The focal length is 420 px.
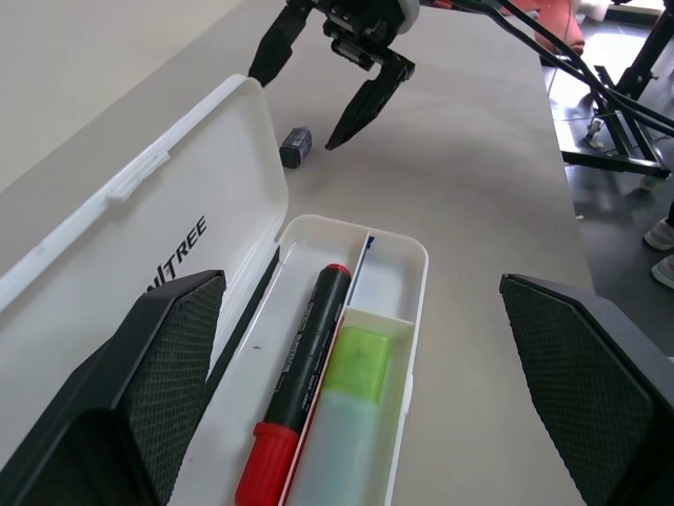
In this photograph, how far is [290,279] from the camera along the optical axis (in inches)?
9.21

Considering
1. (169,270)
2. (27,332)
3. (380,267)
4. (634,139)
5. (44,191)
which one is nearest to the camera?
(27,332)

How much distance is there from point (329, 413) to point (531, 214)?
21.4cm

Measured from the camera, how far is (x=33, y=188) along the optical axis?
309mm

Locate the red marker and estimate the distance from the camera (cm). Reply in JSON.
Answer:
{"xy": [301, 406], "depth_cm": 18.0}

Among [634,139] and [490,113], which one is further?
[634,139]

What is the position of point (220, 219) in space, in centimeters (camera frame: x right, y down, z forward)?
(-5.0, -1.5, 18.2)

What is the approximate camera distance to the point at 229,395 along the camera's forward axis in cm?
18.6

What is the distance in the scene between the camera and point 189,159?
15.7 cm

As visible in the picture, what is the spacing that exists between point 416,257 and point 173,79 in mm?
342

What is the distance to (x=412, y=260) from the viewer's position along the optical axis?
0.253 metres

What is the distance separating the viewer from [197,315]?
84 mm

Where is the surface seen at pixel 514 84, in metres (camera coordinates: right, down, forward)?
(0.198, -0.189, 0.456)

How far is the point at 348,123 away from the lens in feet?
0.924

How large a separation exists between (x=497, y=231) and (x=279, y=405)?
192 millimetres

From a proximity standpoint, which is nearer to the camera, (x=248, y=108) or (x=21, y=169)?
(x=248, y=108)

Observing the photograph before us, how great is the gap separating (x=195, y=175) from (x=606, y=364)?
0.146 meters

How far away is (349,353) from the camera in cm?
20.0
